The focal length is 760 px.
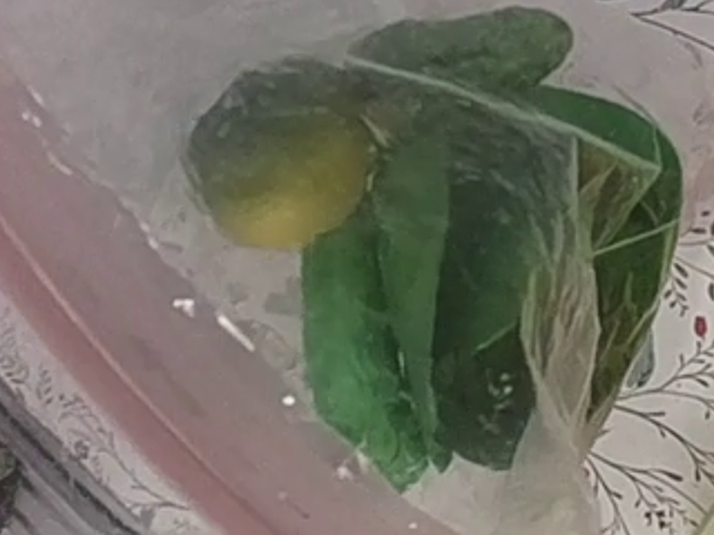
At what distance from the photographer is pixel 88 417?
1.608ft

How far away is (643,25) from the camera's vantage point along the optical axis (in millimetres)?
343

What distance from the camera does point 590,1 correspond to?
1.121ft

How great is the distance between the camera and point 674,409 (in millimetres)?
331
